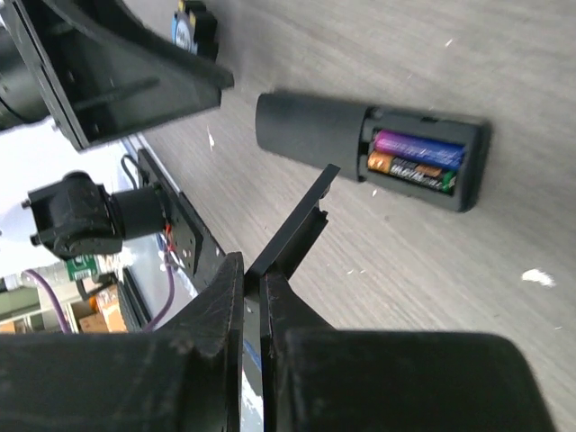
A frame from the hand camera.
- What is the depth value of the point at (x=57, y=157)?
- 0.683 m
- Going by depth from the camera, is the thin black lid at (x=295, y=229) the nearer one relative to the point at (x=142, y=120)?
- yep
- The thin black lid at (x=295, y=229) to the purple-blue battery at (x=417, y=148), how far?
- 0.071 m
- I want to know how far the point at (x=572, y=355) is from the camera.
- 0.149 m
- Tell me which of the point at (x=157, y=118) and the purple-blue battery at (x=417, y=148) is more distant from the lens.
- the point at (x=157, y=118)
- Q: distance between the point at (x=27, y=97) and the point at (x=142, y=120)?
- 0.081 m
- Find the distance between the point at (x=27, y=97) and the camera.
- 0.229 m
